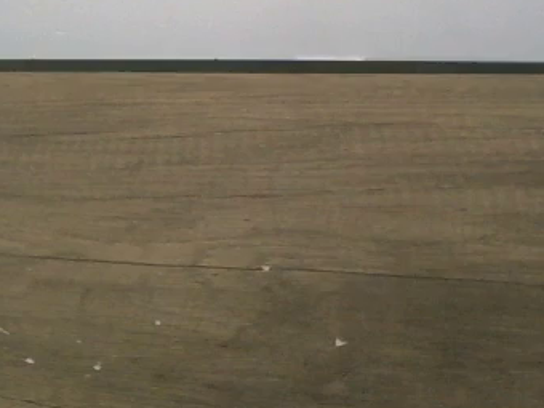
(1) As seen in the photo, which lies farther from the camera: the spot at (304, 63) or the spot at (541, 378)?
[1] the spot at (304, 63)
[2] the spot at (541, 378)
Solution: [1]
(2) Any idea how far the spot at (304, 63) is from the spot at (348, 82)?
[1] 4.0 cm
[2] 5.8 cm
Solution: [2]
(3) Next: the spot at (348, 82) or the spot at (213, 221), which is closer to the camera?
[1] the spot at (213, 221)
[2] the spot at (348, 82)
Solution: [1]
